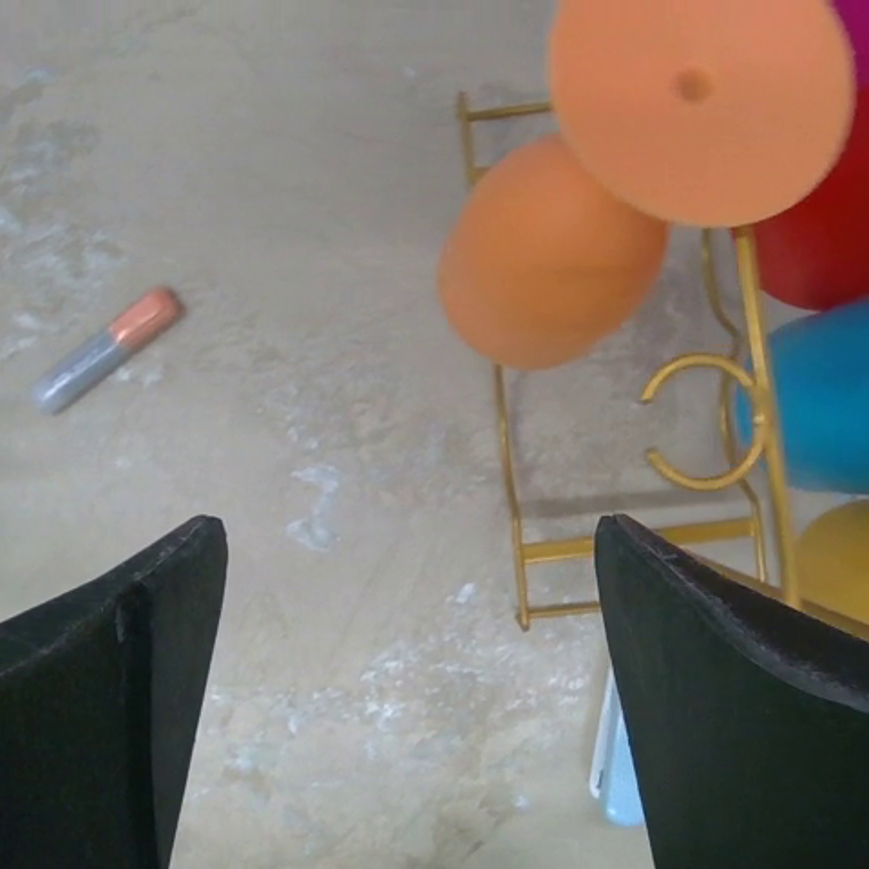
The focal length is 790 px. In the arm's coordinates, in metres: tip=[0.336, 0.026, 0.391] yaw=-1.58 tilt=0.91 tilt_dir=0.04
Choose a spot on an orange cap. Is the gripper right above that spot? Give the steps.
Orange cap: pixel (156, 308)
Spot straight below the gripper: (450, 477)
Error right in the image ≈ -0.195 m
Error up in the image ≈ 0.112 m
Image right, in the arm's axes = (cos(yaw), sin(yaw)) = (cos(-1.58), sin(-1.58)) = (-0.009, -1.000)
Image up, in the arm's axes = (-sin(yaw), cos(yaw)) = (1.000, -0.009)
Move = error right * image right + error up * image up = -0.195 * (-0.009, -1.000) + 0.112 * (1.000, -0.009) = (0.114, 0.194) m
Target = tip + move = (0.336, 0.026) + (0.114, 0.194) = (0.450, 0.220) m
Length of the move = sqrt(0.114^2 + 0.194^2) = 0.225 m
Lined up (within 0.02 m)? 0.225 >= 0.02, so no
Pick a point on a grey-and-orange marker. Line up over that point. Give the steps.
Grey-and-orange marker: pixel (102, 353)
Spot straight below the gripper: (450, 477)
Error right in the image ≈ -0.233 m
Error up in the image ≈ 0.083 m
Image right, in the arm's axes = (cos(yaw), sin(yaw)) = (cos(-1.58), sin(-1.58)) = (-0.009, -1.000)
Image up, in the arm's axes = (-sin(yaw), cos(yaw)) = (1.000, -0.009)
Move = error right * image right + error up * image up = -0.233 * (-0.009, -1.000) + 0.083 * (1.000, -0.009) = (0.085, 0.232) m
Target = tip + move = (0.336, 0.026) + (0.085, 0.232) = (0.421, 0.258) m
Length of the move = sqrt(0.085^2 + 0.232^2) = 0.247 m
Lined up to begin with (within 0.02 m)? 0.247 >= 0.02, so no
